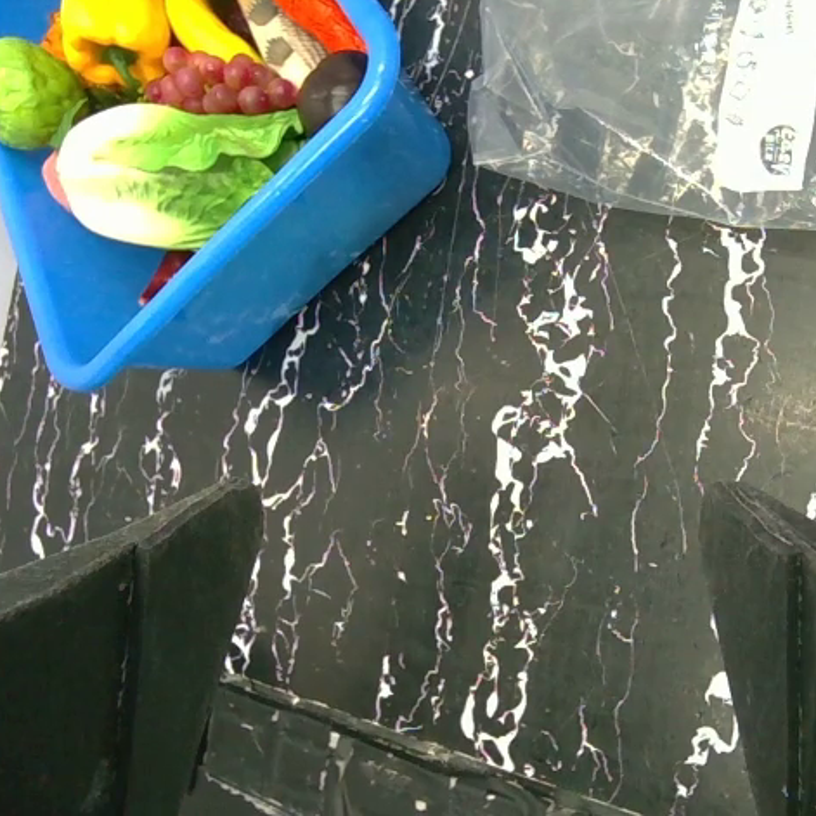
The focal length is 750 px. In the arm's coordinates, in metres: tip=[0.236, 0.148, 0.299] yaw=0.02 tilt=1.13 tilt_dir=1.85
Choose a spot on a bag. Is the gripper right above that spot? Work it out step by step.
Bag: at (704, 101)
Where the gripper would land: (751, 528)
Error right in the picture ~ -0.001 m
Error up in the picture ~ 0.226 m
Picture right, in the arm's axes = (cos(yaw), sin(yaw)) = (cos(0.02), sin(0.02)) = (1.000, 0.020)
Picture up, in the arm's axes = (-sin(yaw), cos(yaw)) = (-0.020, 1.000)
Move = error right * picture right + error up * picture up = -0.001 * (1.000, 0.020) + 0.226 * (-0.020, 1.000) = (-0.006, 0.226) m
New position = tip + move = (0.236, 0.148) + (-0.006, 0.226) = (0.230, 0.374) m
Length of the move = sqrt((-0.006)**2 + 0.226**2) = 0.226 m
Lined up (within 0.02 m)? 0.226 >= 0.02, so no
